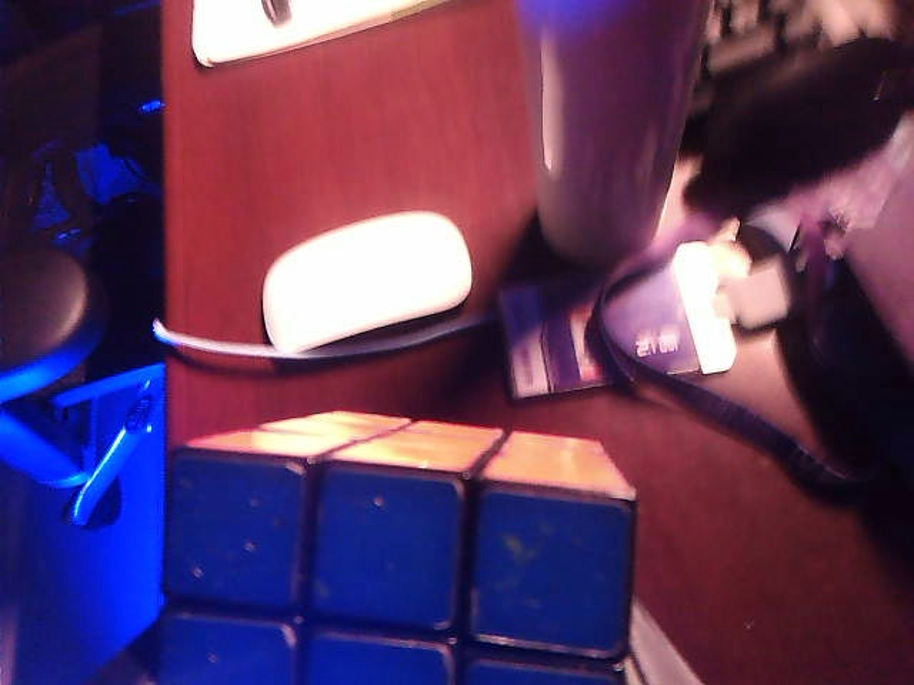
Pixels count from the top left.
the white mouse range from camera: 13.5 in
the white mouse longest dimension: 4.5 in
